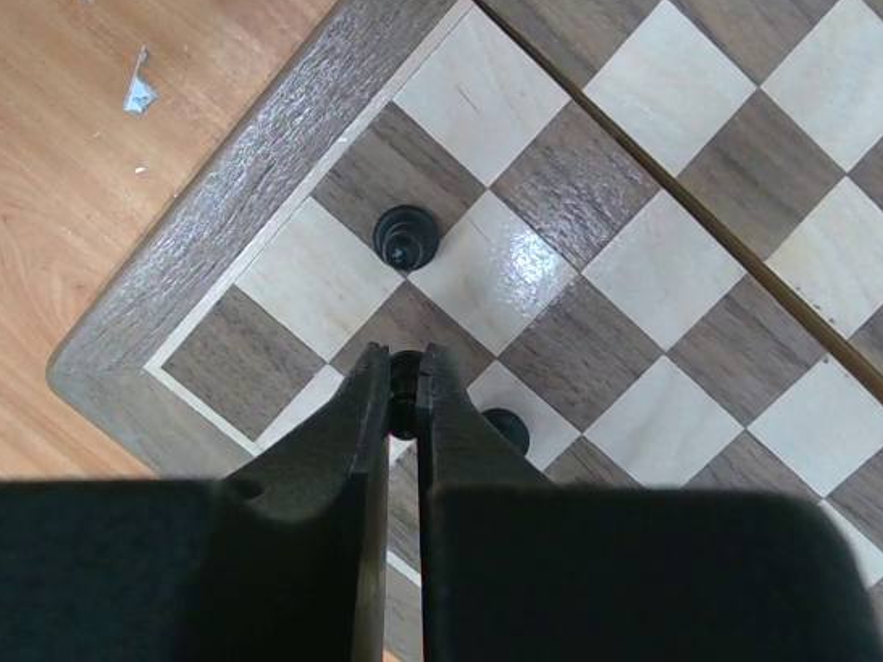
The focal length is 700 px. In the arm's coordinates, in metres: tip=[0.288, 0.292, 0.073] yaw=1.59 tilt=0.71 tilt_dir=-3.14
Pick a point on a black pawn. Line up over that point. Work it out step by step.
Black pawn: pixel (404, 230)
Spot straight below the gripper: (414, 332)
Gap right in the picture ≈ -0.001 m
Gap up in the picture ≈ 0.027 m
Picture right, in the arm's axes = (cos(yaw), sin(yaw)) = (cos(1.59), sin(1.59)) = (-0.019, 1.000)
Picture up, in the arm's axes = (-sin(yaw), cos(yaw)) = (-1.000, -0.019)
Move = gap right × picture right + gap up × picture up = -0.001 × (-0.019, 1.000) + 0.027 × (-1.000, -0.019) = (-0.027, -0.002) m
New position = tip + move = (0.288, 0.292) + (-0.027, -0.002) = (0.261, 0.290) m
Distance to move = √((-0.027)² + (-0.002)²) = 0.027 m
Lined up already (within 0.02 m)? 0.027 ≥ 0.02, so no
